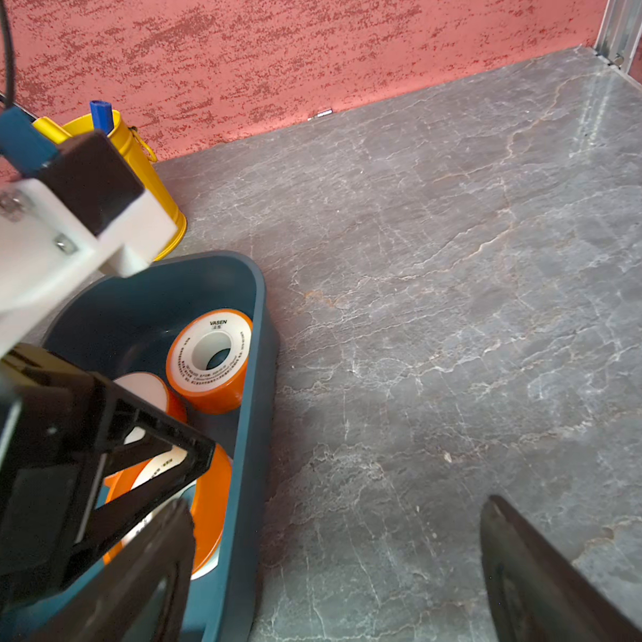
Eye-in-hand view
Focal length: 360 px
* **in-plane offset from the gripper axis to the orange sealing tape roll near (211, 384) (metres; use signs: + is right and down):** -0.083, 0.061
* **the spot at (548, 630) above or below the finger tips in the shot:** below
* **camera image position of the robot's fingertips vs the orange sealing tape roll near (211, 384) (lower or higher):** lower
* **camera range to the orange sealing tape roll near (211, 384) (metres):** 0.245
